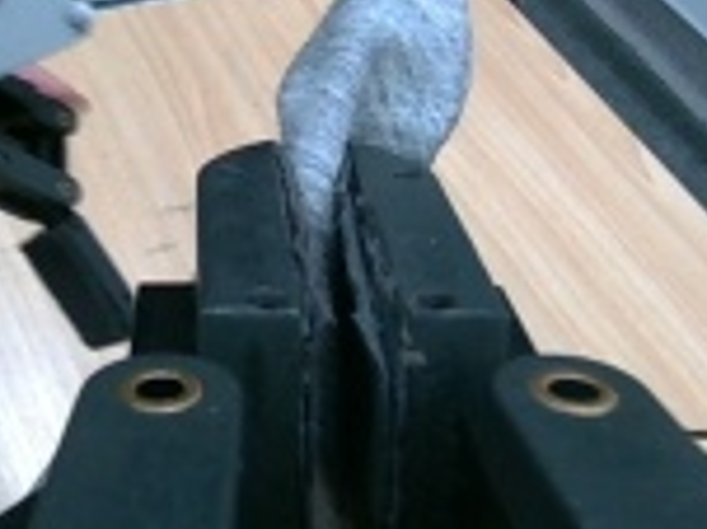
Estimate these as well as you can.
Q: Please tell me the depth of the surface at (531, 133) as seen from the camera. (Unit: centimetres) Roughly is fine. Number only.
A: 60
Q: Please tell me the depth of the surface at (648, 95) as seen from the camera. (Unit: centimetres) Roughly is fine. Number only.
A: 164
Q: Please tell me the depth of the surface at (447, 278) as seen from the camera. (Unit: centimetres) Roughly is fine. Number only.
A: 8
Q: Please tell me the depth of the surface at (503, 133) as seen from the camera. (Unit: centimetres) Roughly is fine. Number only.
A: 59
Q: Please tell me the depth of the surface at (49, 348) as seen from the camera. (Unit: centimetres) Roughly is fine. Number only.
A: 43
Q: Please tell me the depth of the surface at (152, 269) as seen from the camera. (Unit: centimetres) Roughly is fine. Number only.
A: 47
